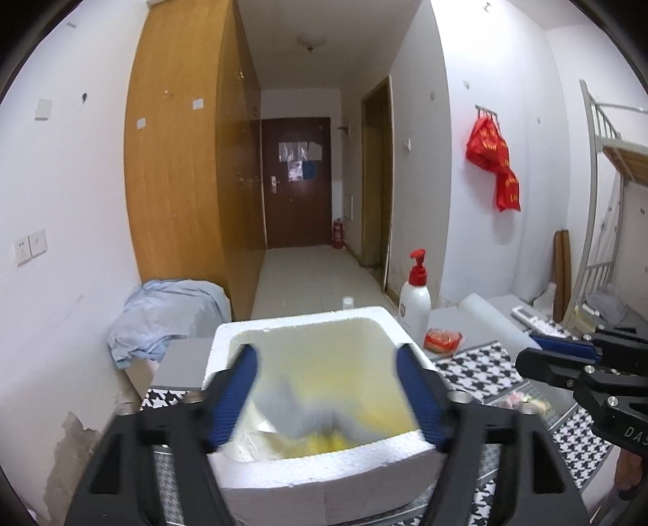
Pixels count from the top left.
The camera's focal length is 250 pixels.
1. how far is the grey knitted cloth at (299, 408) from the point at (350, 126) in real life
approximately 11.2 feet
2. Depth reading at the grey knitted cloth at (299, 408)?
approximately 0.9 feet
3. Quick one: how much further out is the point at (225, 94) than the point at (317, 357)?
approximately 2.7 feet
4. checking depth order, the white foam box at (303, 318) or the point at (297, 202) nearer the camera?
the white foam box at (303, 318)
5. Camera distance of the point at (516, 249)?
approximately 4.8 feet
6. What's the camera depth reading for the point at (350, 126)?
approximately 9.3 feet
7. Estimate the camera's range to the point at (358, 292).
approximately 7.8 feet
